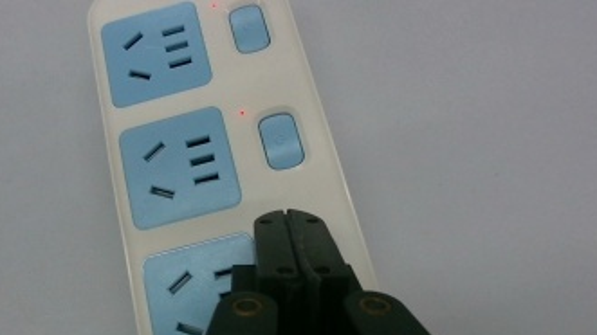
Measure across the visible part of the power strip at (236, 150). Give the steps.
Actual size: about 6.9 cm
Edge pixels: (116, 188), (326, 122)
Size in the image = sqrt((326 - 116)^2 + (188 - 122)^2) = 220 px
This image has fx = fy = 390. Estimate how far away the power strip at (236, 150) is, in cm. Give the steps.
Depth = focal length * actual size / size in the image = 390 * 6.9 / 220 = 12.2 cm
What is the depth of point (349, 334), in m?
0.070
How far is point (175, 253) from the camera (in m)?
0.116
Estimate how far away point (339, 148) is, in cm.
14.9
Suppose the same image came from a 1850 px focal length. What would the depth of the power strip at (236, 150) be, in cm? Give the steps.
Depth = focal length * actual size / size in the image = 1850 * 6.9 / 220 = 58.0 cm
